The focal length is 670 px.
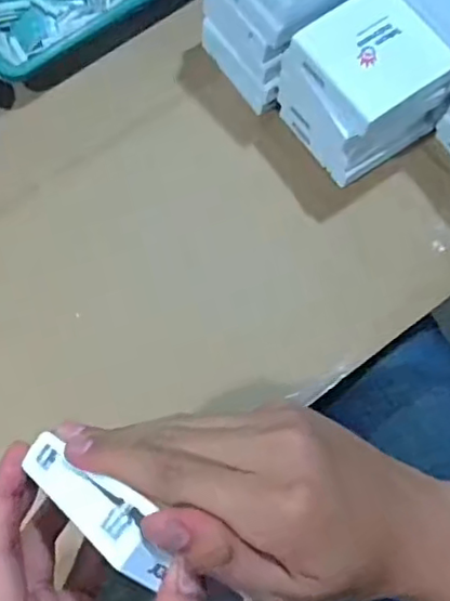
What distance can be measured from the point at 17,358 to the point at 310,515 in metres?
0.379

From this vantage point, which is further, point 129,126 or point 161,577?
point 129,126

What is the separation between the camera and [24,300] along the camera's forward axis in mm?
574

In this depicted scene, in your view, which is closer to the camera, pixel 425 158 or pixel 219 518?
pixel 219 518

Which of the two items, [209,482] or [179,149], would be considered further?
[179,149]

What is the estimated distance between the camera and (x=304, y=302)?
0.542m

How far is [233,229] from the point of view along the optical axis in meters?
0.546

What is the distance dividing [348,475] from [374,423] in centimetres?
25.3

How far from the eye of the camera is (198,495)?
0.258 m

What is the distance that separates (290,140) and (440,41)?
0.136 meters

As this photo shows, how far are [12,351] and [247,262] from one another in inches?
8.50

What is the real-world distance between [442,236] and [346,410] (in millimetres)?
161

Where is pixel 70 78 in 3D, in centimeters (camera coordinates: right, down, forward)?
(-12.8, -18.4, 54.8)

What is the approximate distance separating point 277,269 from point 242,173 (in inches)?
3.28

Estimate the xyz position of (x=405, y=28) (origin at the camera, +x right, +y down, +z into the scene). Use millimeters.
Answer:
(127, -194, 493)

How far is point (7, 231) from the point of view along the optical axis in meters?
0.569

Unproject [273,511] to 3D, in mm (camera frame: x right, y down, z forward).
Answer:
(18, 79, 255)

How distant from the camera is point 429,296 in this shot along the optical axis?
555mm

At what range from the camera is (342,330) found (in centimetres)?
54.3

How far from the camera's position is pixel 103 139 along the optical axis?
0.554 metres

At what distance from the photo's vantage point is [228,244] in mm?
546
